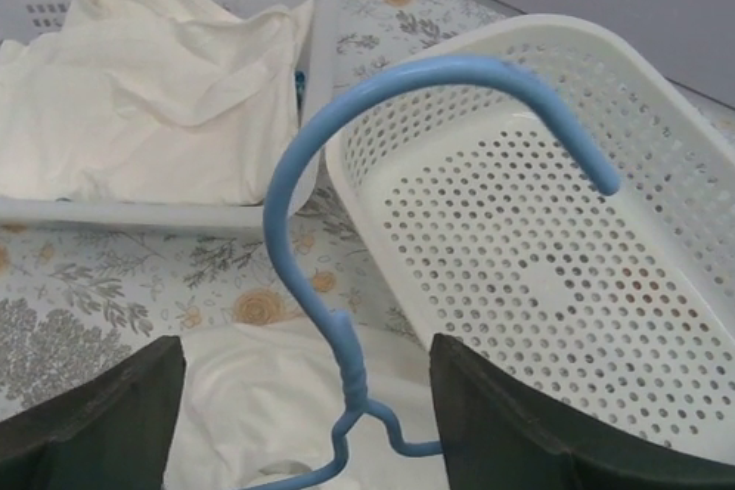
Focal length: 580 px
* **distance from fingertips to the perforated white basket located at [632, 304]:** 14.3 inches
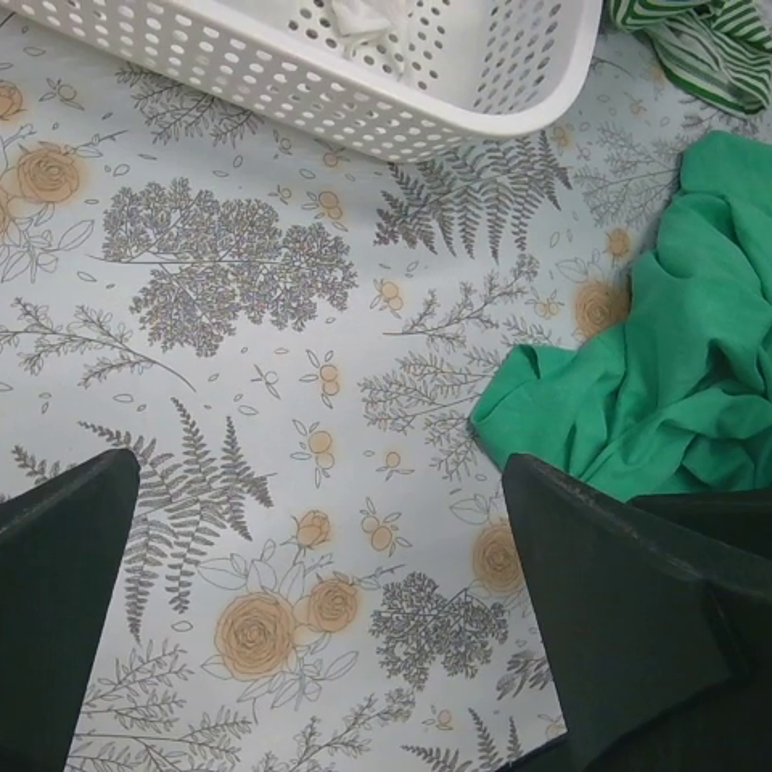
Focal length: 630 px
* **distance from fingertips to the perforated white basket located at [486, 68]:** 13.1 inches
